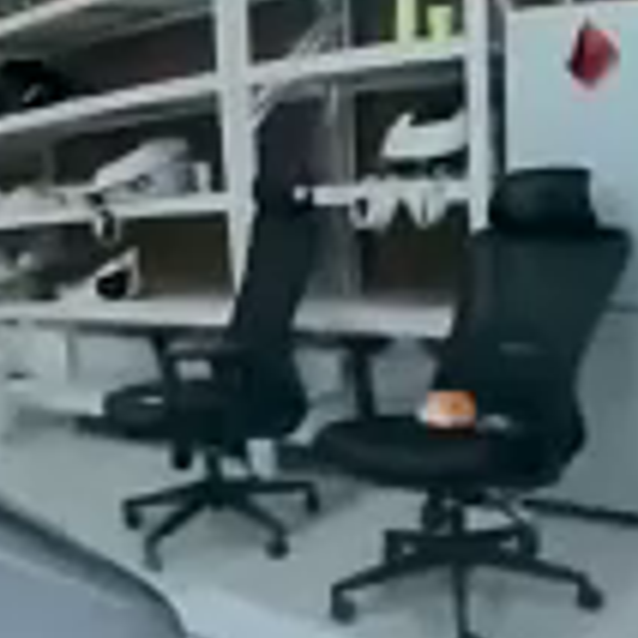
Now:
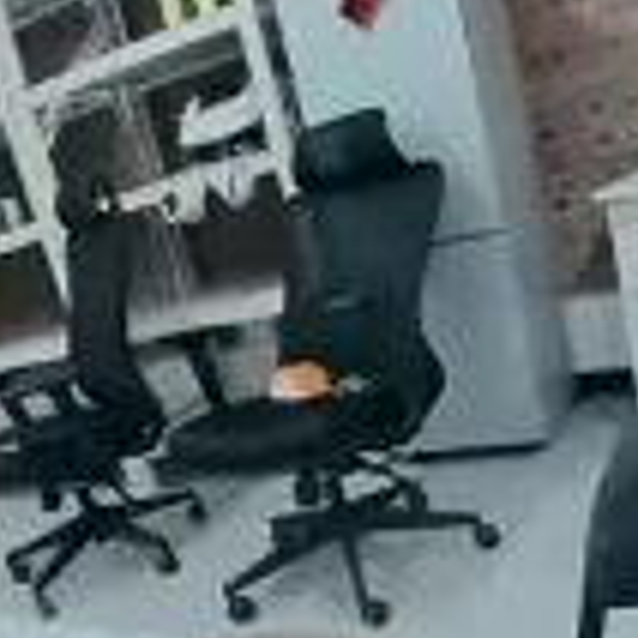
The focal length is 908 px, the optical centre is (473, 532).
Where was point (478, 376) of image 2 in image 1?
[615, 441]
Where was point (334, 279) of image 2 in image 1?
[505, 321]
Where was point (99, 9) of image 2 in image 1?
[329, 4]
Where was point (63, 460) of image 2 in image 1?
[205, 426]
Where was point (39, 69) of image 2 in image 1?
[263, 47]
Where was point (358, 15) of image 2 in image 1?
[583, 72]
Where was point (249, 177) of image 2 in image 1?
[441, 201]
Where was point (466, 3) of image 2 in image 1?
out of view
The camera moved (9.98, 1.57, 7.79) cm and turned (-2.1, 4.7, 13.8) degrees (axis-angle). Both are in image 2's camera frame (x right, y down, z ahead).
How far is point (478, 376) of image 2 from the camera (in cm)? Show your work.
In image 1: (615, 441)
Lens distortion: small
With the camera's turn undone = (615, 441) rotated by (2.1, -4.7, -13.8) degrees = (511, 386)
Parallax in x = 511 - 478 = 33 px
Pixels from centre = 511 - 473 = 38 px
Depth = (focal length * move right - pixels from centre * move ahead) / parallax = (908 * 9.98 - 38 * 7.79) / 33 = (9061.84 - 296.02) / 33 = 8765.82 / 33 = 265.6 cm
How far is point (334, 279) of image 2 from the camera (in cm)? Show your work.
In image 1: (505, 321)
Lens distortion: too large to triangulate
Depth by eye ~ 227.7 cm
